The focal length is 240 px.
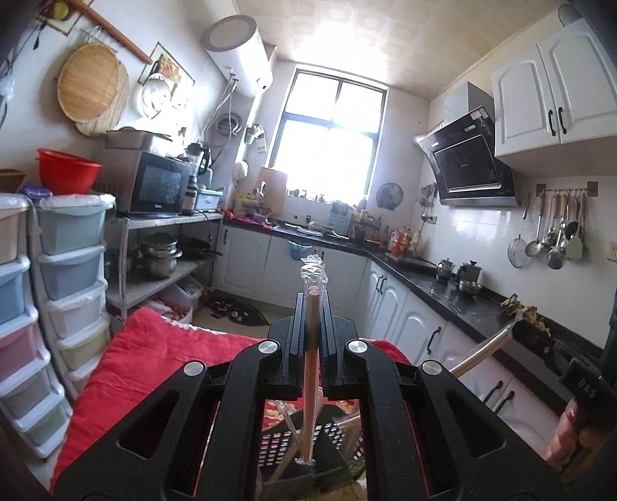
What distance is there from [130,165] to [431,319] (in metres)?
1.401

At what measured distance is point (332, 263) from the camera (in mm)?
1971

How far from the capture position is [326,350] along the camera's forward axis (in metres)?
0.079

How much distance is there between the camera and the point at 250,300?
6.695ft

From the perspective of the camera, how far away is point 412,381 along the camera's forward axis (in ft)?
0.215

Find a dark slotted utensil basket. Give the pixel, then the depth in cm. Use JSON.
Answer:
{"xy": [285, 443], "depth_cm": 23.8}

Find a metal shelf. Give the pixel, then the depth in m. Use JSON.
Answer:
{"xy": [169, 222], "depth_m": 1.048}

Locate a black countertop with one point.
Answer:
[443, 288]

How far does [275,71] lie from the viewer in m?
2.258

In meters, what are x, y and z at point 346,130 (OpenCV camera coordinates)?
(0.439, -1.317, 2.467)

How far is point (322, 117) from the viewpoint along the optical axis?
2.453 meters

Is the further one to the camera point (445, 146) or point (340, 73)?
point (340, 73)

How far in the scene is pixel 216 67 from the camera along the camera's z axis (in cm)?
149.3

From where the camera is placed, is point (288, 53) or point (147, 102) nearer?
point (147, 102)

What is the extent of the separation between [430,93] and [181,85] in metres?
2.613

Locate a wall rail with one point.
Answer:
(567,190)

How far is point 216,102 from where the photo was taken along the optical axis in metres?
1.747

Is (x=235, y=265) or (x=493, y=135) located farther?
(x=235, y=265)

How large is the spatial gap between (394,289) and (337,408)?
1178mm

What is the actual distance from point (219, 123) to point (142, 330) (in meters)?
1.980

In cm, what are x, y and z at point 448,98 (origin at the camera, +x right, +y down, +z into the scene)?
(107.6, -112.6, 132.5)

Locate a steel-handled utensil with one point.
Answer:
(481, 350)
